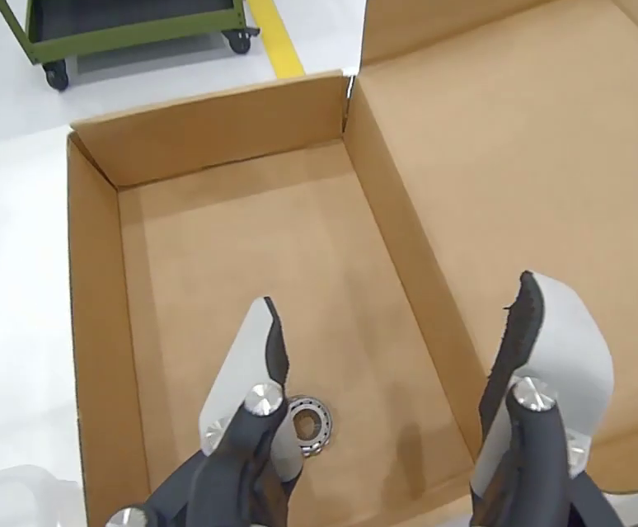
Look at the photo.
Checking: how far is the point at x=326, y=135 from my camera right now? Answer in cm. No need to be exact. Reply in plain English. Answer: About 37 centimetres from the camera.
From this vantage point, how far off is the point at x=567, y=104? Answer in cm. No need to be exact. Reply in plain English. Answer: Estimated at 25 centimetres.
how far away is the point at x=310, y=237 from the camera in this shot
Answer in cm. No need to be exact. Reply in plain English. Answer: It's roughly 32 centimetres from the lens.
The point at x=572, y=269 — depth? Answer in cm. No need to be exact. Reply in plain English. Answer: Approximately 20 centimetres.
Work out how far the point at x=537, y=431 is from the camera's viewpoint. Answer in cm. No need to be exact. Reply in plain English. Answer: 7 centimetres from the camera.
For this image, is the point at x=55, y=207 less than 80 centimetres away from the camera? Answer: yes
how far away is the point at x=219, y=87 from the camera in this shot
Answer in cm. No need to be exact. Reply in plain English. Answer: Somewhere near 139 centimetres.
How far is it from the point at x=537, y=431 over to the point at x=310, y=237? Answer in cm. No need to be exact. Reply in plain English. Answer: About 27 centimetres, straight-line.
